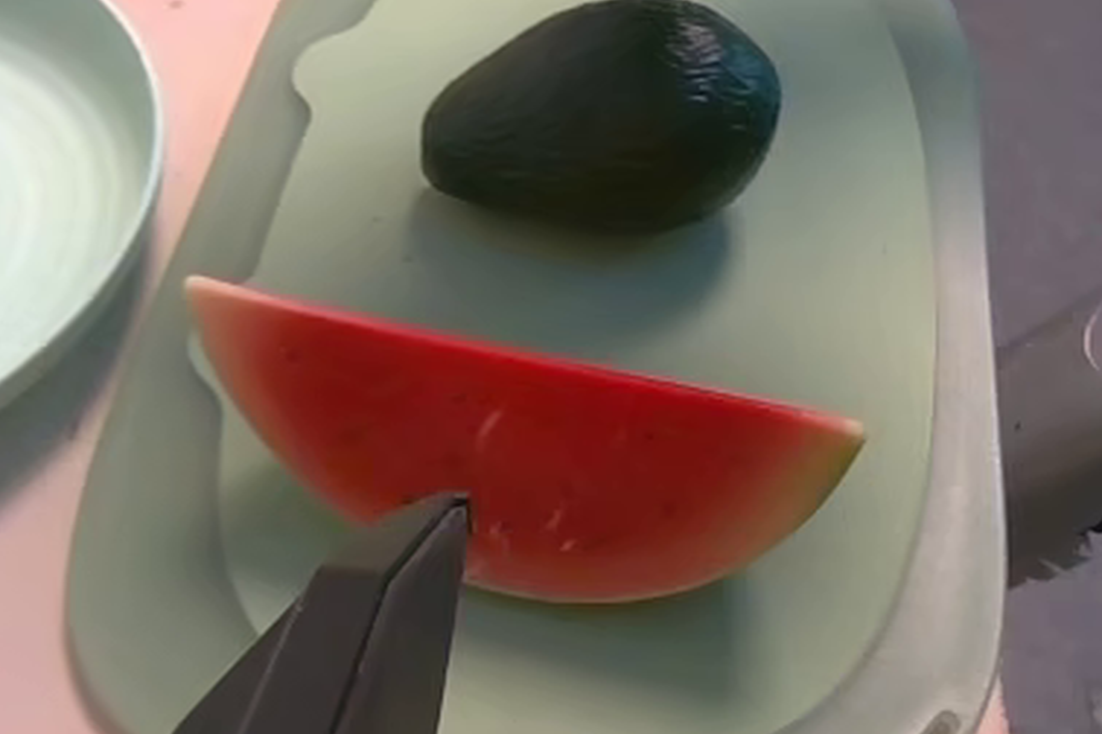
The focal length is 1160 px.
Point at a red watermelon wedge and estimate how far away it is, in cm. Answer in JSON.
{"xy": [619, 487], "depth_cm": 19.9}
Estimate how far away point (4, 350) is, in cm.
26.1
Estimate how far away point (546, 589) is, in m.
0.217
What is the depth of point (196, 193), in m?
0.299
